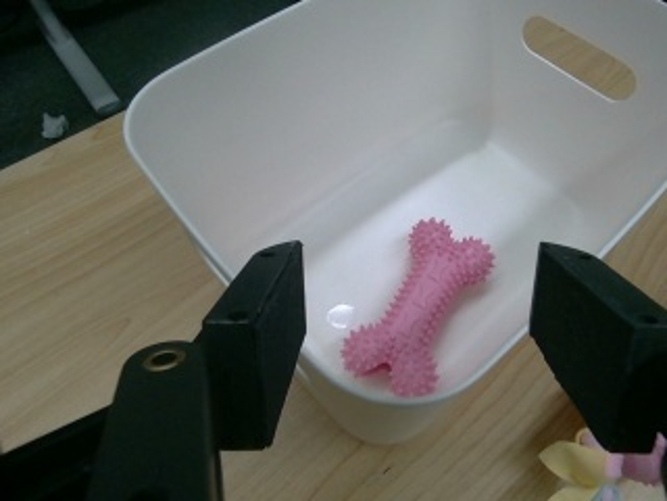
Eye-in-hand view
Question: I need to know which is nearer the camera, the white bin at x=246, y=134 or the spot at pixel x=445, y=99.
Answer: white bin at x=246, y=134

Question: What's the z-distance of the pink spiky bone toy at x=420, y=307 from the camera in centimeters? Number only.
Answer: 26.9

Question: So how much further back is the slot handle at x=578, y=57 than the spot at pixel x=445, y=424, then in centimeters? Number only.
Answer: 16.5

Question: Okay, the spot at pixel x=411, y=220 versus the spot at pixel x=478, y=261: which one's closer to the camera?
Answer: spot at pixel x=478, y=261

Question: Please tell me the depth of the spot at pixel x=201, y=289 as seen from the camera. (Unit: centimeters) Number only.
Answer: 31.4

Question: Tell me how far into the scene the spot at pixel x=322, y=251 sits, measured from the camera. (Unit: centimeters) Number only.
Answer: 32.0

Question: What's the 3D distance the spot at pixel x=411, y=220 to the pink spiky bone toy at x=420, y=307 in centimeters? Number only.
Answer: 8.4

